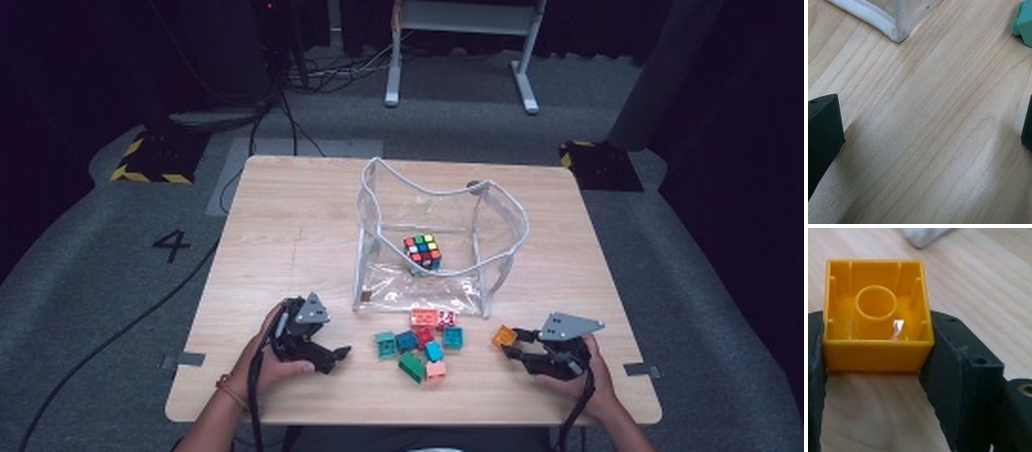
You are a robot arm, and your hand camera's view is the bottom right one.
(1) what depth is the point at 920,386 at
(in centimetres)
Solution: 11.4
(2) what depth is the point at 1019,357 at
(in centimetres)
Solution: 12.8
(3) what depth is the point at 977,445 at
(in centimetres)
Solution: 7.7
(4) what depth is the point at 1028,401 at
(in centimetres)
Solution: 6.7
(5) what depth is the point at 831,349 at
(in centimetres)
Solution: 8.1
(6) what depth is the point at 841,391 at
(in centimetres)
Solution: 10.6
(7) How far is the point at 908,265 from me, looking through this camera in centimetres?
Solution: 9.4
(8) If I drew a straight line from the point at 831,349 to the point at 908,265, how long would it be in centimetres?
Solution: 3.3
